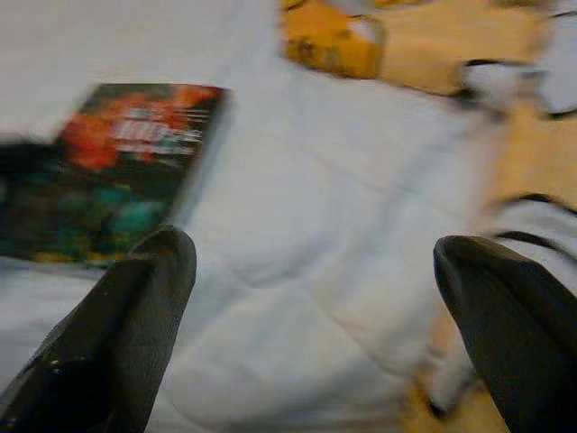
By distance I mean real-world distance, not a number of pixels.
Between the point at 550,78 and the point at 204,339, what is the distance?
0.317 meters

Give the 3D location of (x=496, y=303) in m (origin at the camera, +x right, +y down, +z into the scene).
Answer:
(0.043, 0.018, 0.075)

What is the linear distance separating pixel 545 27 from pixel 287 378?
373 mm

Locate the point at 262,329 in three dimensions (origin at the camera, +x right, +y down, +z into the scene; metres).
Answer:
(-0.018, 0.076, 0.241)

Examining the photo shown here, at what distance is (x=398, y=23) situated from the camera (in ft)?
1.189

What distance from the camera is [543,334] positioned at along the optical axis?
0.063 metres

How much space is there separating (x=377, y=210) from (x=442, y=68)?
0.158 metres

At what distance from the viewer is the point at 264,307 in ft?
0.802

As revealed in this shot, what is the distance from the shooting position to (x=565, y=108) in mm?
261

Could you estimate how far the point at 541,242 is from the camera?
22.5 cm

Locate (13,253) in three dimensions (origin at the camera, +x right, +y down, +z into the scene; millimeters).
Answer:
(-201, 27, 261)

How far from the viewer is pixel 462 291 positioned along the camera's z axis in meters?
0.089

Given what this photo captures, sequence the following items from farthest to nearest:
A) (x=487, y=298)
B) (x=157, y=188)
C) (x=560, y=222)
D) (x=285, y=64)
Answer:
(x=285, y=64) > (x=157, y=188) > (x=560, y=222) > (x=487, y=298)

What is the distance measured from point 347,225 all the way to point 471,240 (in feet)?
0.559

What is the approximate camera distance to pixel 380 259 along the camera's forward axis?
0.251m

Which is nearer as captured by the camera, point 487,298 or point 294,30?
point 487,298

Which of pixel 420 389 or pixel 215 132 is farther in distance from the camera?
pixel 215 132

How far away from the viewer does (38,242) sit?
0.263m

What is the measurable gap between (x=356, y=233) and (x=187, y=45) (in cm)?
33.5

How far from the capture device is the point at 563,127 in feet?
0.841

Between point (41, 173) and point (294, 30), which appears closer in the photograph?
point (41, 173)

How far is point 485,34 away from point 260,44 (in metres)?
0.240

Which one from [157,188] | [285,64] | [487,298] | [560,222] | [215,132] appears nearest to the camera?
[487,298]
